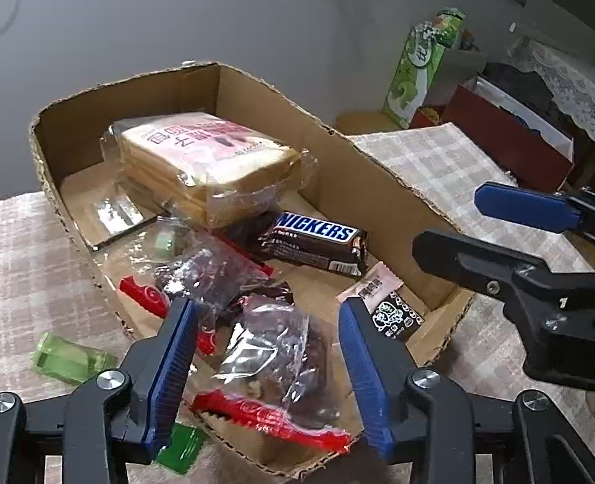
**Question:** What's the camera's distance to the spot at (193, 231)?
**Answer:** 8.2 in

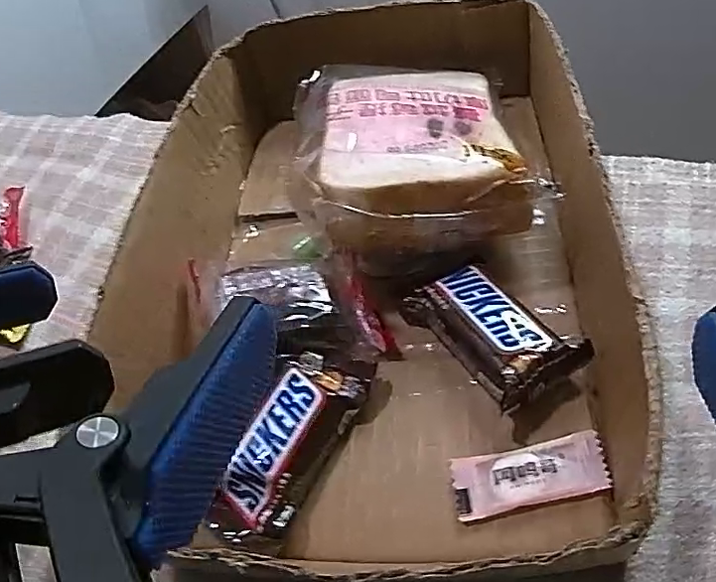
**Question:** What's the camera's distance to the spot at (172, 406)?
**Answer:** 3.6 in

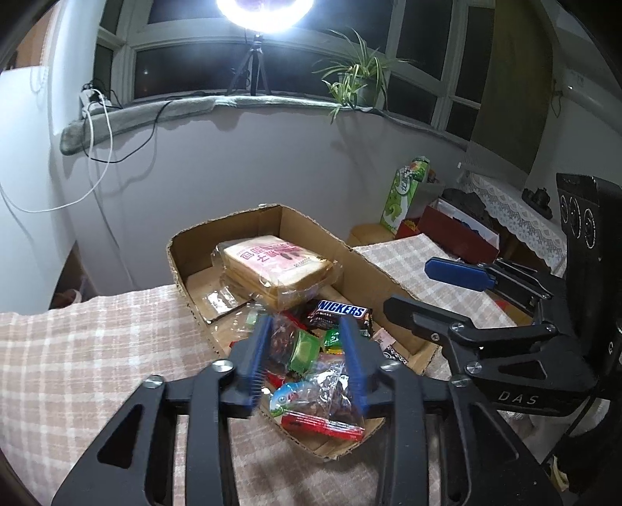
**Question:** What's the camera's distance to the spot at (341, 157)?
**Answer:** 26.8 in

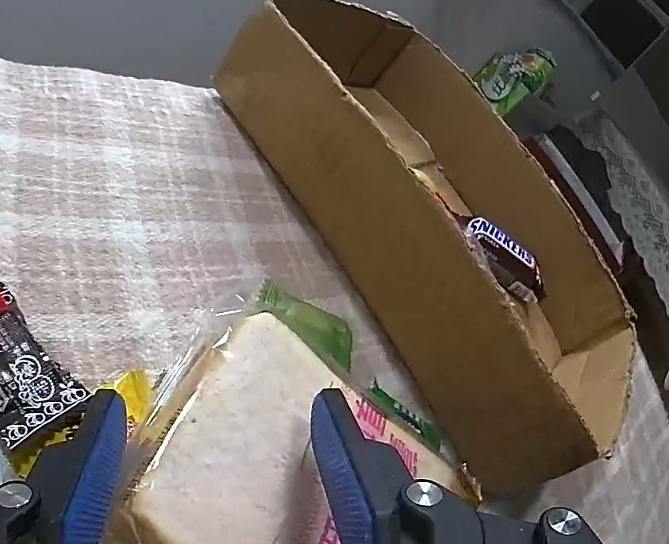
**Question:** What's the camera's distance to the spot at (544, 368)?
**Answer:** 6.4 in

